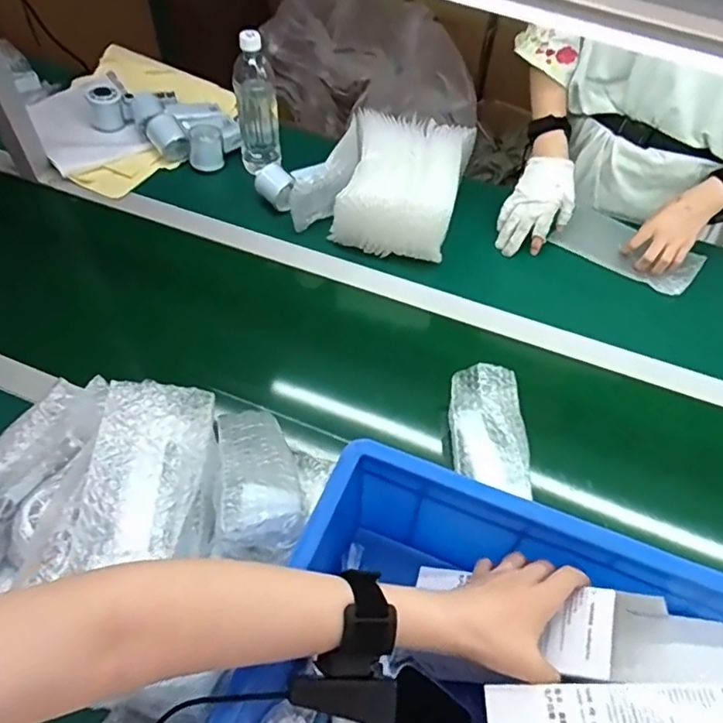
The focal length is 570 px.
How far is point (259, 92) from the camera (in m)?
0.897
